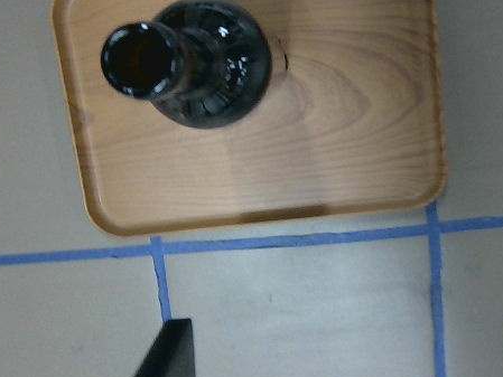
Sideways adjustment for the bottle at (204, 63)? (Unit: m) 0.057 m left
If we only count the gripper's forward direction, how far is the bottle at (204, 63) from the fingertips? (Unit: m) 0.073 m
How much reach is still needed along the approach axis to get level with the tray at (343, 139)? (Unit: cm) 28.3 cm
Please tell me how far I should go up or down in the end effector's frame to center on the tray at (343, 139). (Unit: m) 0.032 m up
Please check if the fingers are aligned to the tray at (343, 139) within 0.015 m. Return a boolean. False
